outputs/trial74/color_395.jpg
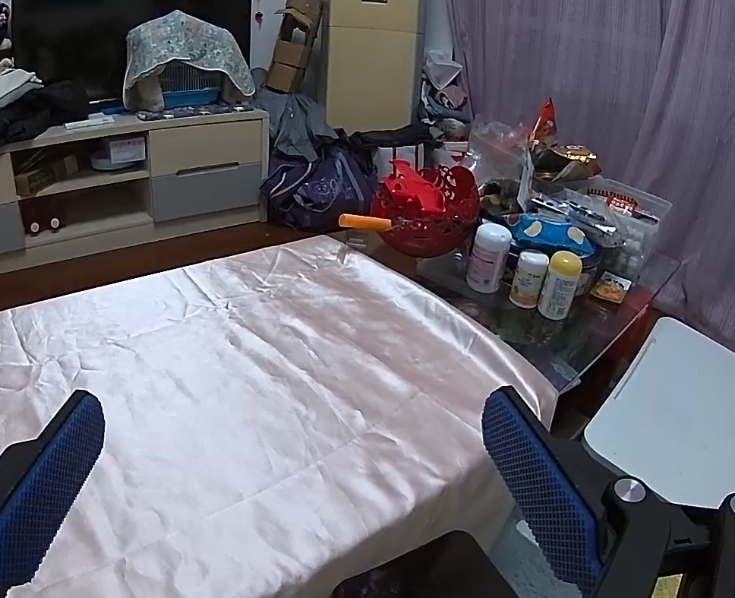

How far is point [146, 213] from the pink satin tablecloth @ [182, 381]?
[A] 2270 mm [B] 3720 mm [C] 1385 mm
C
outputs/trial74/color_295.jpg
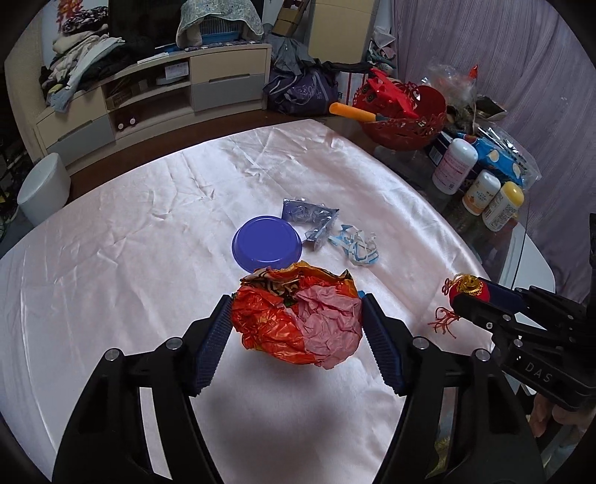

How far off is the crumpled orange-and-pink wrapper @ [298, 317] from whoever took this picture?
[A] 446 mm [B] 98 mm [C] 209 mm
B
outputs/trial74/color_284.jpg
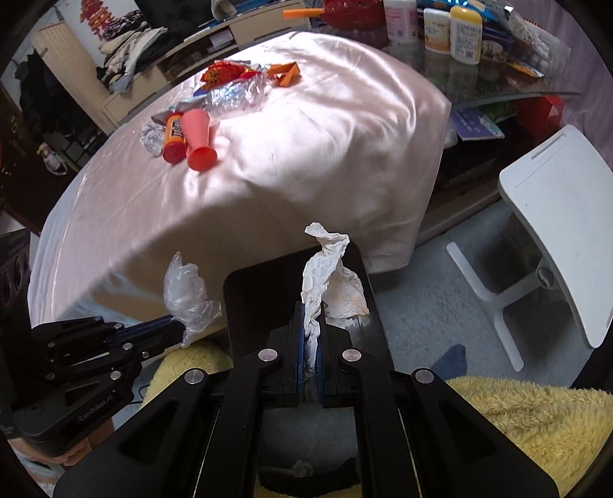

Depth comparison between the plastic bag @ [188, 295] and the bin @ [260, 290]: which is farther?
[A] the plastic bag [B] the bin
B
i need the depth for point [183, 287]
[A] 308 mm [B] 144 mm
B
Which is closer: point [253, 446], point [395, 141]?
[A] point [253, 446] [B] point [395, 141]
A
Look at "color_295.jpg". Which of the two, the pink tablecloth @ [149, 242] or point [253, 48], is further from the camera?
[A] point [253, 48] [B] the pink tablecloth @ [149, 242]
A
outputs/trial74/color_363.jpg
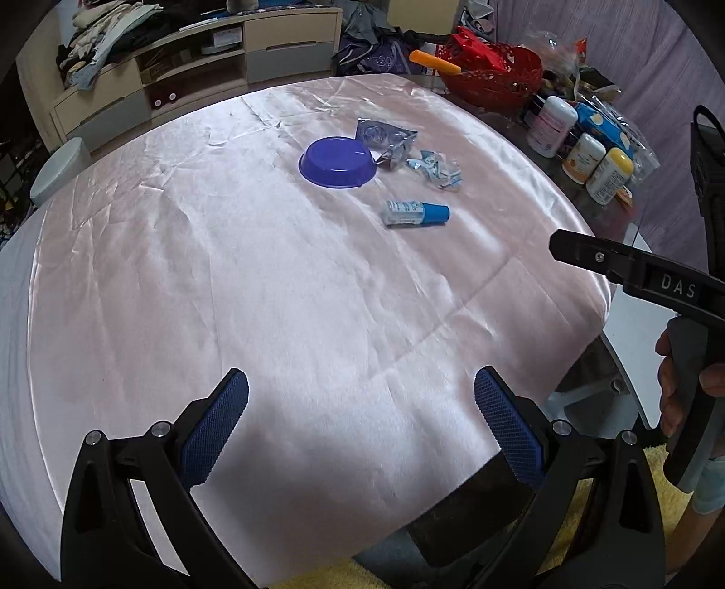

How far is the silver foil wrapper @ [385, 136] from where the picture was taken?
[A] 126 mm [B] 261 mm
B
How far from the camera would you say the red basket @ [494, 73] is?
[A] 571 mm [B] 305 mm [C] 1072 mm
B
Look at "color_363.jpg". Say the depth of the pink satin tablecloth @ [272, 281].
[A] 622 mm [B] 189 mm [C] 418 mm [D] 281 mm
B
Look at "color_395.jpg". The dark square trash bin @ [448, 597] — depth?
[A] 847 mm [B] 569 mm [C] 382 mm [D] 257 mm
B
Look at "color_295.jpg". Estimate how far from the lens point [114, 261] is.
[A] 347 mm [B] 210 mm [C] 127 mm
B
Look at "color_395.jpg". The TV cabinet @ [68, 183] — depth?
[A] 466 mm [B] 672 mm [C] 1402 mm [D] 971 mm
C
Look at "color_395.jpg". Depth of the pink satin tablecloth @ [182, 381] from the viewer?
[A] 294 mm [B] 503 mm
B
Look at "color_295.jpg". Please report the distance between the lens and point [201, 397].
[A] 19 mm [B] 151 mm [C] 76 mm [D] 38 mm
B
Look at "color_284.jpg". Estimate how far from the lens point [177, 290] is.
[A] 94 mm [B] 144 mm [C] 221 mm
B
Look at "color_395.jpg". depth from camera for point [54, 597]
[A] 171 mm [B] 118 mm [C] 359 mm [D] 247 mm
D
